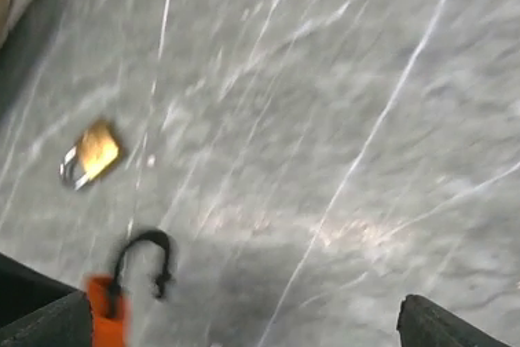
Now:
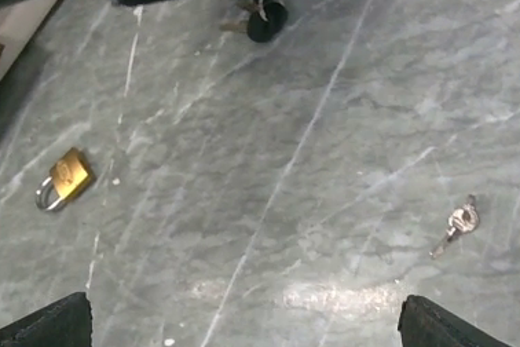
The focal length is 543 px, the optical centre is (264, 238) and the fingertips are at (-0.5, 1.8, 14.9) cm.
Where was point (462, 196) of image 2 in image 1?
out of view
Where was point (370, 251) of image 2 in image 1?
[449, 272]
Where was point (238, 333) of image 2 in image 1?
out of view
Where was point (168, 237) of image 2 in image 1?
[213, 231]
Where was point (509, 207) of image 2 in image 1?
out of view
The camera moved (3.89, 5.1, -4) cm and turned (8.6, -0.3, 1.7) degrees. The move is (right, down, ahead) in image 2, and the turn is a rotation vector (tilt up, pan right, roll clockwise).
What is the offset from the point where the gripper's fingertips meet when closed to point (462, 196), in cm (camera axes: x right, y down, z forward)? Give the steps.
In image 1: out of view, so can't triangulate
Estimated depth ≈ 31.1 cm
Right of the camera = (x - centre x) × depth / focal length = (462 - 264) × 31.1 / 543 = 11.3 cm
Down from the camera = (y - centre y) × depth / focal length = (196 - 238) × 31.1 / 543 = -2.4 cm
Offset = (right, down, depth) - fingertips = (11.3, -2.4, 31.1) - (-0.5, 1.8, 14.9) = (11.8, -4.2, 16.2) cm
Between the fingers? no
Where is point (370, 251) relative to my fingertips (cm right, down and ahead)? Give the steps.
In image 1: (449, 272)
Lens distortion: small
With the camera's turn undone = (449, 272) rotated by (-8.6, 0.3, -1.7) degrees = (458, 350)
Parallax in y = 350 - 251 = 99 px
Pixels from centre = 350 - 238 = 112 px
Depth = (focal length × move down - pixels from centre × move ahead) / parallax = (543 × 5.1 - 112 × (-4)) / 99 = (2769.3 - (-448)) / 99 = 3217.3 / 99 = 32.5 cm
Right of the camera = (x - centre x) × depth / focal length = (370 - 264) × 32.5 / 543 = 6.3 cm
Down from the camera = (y - centre y) × depth / focal length = (251 - 238) × 32.5 / 543 = 0.8 cm
Offset = (right, down, depth) - fingertips = (6.3, 0.8, 32.5) - (-0.5, 1.8, 14.9) = (6.8, -1.0, 17.6) cm
Between the fingers? no
